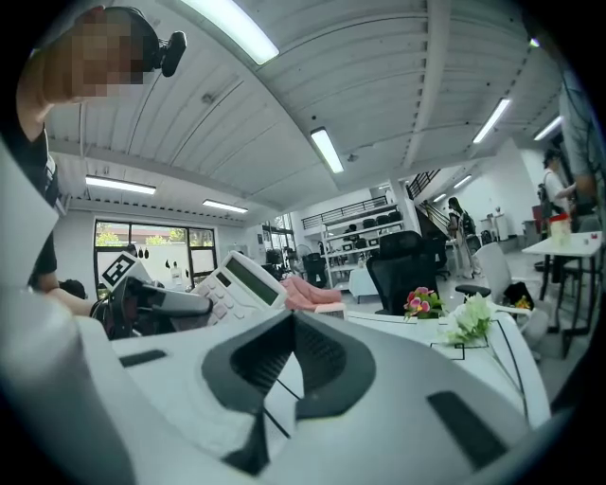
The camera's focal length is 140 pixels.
The range from the camera to the spot at 342,175 is 3.2 metres.
Judging by eye, the spot at 333,246 is 3.7 metres from the camera.
Seen from the camera, of the spot at 165,221 and the calculator at 237,278 the further one is the spot at 165,221.
From the lens, the spot at 243,223 is about 4.6 metres away.
Along the camera's viewing axis, the spot at 176,164 is 1.7 metres out.
The distance of the spot at 165,221 from the calculator at 237,278 is about 4.4 metres.
